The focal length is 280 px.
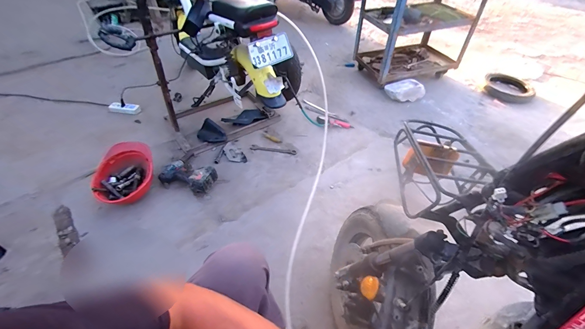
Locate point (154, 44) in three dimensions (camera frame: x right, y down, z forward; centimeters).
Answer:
(-60.4, -52.5, 121.1)

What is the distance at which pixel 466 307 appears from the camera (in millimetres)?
886

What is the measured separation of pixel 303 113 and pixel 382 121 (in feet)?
1.875

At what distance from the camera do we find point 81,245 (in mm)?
1070

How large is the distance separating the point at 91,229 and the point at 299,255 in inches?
32.98

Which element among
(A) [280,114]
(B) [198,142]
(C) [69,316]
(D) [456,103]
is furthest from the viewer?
(D) [456,103]

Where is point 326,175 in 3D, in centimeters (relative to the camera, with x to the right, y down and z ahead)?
(16.2, 5.3, 133.0)

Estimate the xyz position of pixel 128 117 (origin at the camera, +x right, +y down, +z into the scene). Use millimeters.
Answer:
(-980, -280, 1654)

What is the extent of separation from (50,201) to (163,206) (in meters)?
0.492

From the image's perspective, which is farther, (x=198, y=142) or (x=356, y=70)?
(x=356, y=70)

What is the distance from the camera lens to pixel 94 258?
41.06 inches

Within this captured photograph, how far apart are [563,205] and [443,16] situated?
196.0 centimetres

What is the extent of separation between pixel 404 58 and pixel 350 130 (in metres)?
0.837

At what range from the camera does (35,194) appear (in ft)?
4.000

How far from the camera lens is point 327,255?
102.6cm

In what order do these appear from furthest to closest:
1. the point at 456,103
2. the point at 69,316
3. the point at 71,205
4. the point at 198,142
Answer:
the point at 456,103 → the point at 198,142 → the point at 71,205 → the point at 69,316

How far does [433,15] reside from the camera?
6.231 feet

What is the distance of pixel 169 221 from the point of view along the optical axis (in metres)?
1.125

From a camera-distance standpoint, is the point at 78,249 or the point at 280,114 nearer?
the point at 78,249

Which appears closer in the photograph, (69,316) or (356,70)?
(69,316)

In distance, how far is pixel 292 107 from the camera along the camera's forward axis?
161.6cm

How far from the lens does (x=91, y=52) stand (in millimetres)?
2150

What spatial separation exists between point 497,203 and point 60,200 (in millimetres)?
1515
